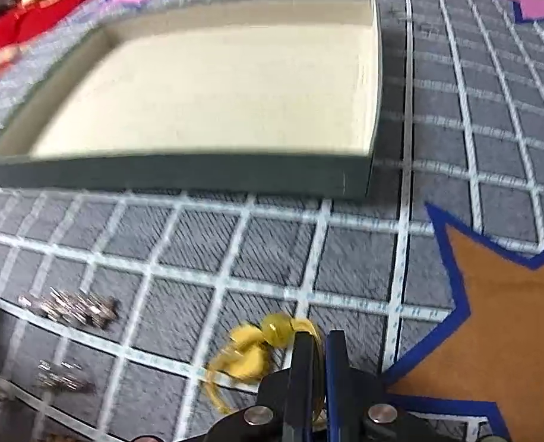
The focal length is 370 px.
Question: Which is more close to camera, the point at <164, 248> or the point at <156, 390>?
Answer: the point at <156, 390>

Question: How far away does the point at <536, 231> sit from the point where this was shot? Report lengths in millimeters.
Answer: 158 millimeters

Question: How far is the point at <164, 248> from the point at <535, 360>? Report lengths in millimeters.
Answer: 189 millimeters

Question: How far back from the lens is the point at <285, 177>? Report lengths in millimeters.
Answer: 175 millimeters

